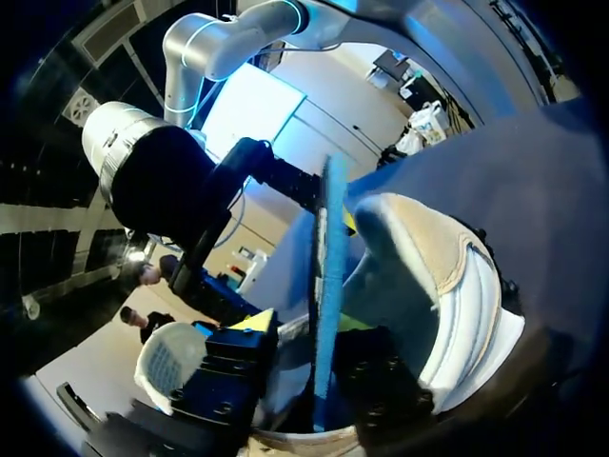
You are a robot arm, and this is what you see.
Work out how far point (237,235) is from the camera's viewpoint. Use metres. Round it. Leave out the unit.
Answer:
2.11
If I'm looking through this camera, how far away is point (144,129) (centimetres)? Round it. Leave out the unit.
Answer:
7
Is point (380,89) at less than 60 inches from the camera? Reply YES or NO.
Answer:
NO
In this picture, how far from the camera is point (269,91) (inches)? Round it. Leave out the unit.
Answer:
50
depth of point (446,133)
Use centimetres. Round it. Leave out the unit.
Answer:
144
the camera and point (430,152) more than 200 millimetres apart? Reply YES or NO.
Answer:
YES
